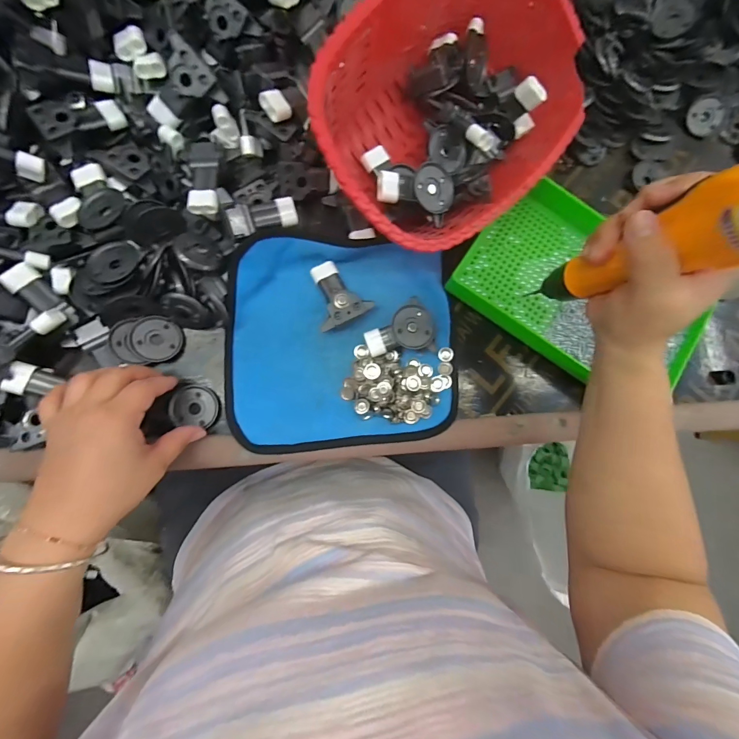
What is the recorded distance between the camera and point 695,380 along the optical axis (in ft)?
1.35

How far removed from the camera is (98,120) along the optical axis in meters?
0.32

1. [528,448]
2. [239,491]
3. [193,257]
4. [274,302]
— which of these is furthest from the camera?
[528,448]

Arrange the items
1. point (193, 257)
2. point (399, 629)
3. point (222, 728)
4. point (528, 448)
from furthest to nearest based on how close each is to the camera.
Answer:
point (528, 448) > point (193, 257) > point (399, 629) > point (222, 728)

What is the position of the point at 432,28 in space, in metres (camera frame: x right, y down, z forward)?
(0.062, -0.334, 0.359)

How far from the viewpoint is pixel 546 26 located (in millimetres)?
346

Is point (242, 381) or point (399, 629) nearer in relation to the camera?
point (399, 629)

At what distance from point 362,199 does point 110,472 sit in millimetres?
266

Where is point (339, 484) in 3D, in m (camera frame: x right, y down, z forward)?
(-0.033, 0.125, 0.398)

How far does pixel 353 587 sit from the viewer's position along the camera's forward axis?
0.856 ft

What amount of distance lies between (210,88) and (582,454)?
43.9 cm

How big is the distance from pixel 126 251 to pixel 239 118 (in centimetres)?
16.0

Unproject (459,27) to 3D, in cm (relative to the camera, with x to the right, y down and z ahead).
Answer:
(8.9, -33.9, 36.3)

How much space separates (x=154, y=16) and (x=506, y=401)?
1.526 feet

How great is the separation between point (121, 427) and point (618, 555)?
37.3 cm

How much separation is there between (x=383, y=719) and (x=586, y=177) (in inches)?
20.76

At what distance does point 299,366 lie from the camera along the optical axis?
36.0 cm

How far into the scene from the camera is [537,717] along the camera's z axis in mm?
184

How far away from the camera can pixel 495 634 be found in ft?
0.77

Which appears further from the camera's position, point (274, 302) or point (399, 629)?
point (274, 302)

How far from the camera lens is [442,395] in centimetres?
36.6

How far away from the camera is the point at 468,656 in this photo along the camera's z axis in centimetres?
21.1

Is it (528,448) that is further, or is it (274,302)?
(528,448)
